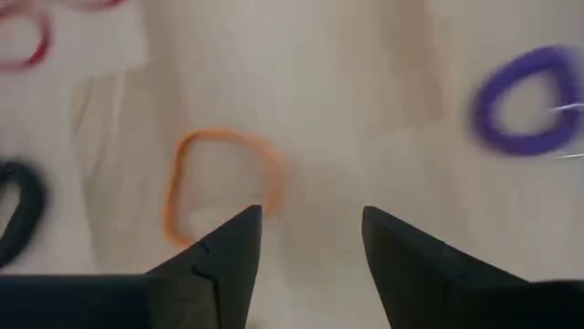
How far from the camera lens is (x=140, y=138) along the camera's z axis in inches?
5.87

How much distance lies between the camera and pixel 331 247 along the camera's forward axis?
0.14 m

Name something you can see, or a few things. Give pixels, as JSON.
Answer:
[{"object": "orange band", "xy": [220, 184]}]

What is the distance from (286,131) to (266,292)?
7.9cm

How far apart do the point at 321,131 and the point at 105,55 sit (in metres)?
0.12

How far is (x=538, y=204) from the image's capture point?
13.9cm

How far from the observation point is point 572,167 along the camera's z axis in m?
0.14

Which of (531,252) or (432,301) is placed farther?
(531,252)

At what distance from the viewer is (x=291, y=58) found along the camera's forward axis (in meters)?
0.15

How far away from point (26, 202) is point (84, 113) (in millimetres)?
52

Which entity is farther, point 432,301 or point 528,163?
point 528,163

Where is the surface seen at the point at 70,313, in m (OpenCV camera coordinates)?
(-0.026, 0.017, 0.034)

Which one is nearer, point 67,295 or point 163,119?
point 67,295

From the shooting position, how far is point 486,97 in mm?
142

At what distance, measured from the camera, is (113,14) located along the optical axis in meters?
0.15

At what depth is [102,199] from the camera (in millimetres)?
149

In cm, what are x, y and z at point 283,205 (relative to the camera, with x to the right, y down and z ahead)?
(-0.3, 1.9, 14.5)

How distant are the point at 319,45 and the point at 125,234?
13.6cm
